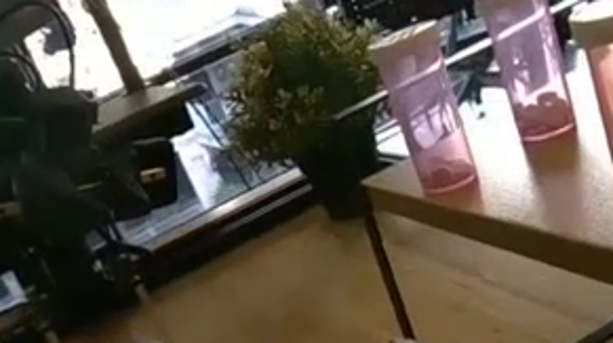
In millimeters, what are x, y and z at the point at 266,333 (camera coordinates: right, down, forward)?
(-32, 130, 539)

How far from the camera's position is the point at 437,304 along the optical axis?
492mm

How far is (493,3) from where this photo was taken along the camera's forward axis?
0.277 m

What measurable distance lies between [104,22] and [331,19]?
0.962m

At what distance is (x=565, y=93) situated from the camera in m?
0.293

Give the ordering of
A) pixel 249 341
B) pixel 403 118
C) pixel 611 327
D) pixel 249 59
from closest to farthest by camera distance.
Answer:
1. pixel 403 118
2. pixel 611 327
3. pixel 249 341
4. pixel 249 59

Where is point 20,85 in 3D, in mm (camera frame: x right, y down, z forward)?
(-257, -78, 599)

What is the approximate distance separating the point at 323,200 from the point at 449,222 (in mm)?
456

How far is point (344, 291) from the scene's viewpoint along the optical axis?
56.1 cm

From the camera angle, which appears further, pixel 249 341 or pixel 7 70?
pixel 7 70

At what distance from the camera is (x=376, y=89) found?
0.664 metres

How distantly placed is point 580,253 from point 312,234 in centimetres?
50.7

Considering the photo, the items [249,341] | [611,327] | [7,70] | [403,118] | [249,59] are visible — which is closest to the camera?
[403,118]

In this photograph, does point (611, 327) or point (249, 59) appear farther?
point (249, 59)

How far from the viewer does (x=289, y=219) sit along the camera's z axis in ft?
2.556

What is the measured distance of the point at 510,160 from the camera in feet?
0.934

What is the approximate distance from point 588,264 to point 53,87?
1.623 feet

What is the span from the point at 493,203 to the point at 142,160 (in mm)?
438

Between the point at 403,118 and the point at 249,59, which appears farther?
the point at 249,59

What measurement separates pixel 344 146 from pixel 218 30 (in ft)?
11.040

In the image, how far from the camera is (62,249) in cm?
70.1

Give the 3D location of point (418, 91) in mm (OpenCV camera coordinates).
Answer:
(41, -29, 269)

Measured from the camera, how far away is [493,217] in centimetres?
24.1
